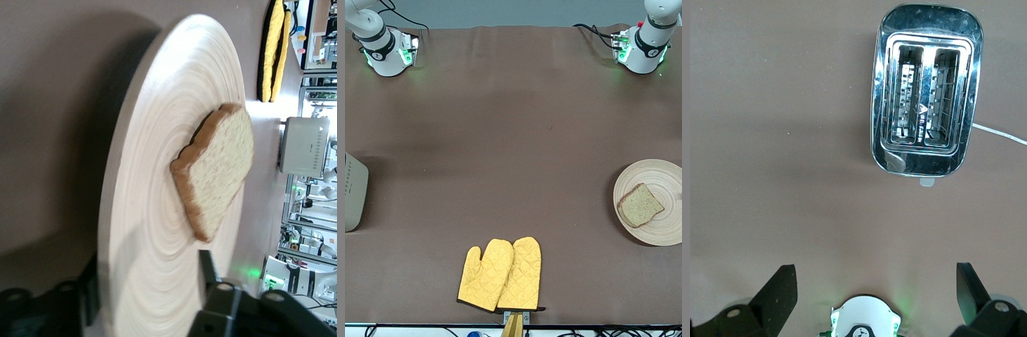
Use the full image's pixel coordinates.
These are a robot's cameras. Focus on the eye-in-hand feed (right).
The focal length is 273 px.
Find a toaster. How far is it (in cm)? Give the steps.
Pixel: (926, 91)
Opposite edges: (872, 85), (976, 96)
Apparent size = √((976 - 872)² + (96 - 85)²) = 105 px
Real size ≈ 15.4 cm
Depth = focal length · real size / apparent size = 273 · 15.4 / 105 = 40.0 cm
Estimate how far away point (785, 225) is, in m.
0.667
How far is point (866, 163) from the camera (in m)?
0.615
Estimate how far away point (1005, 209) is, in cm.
64.1
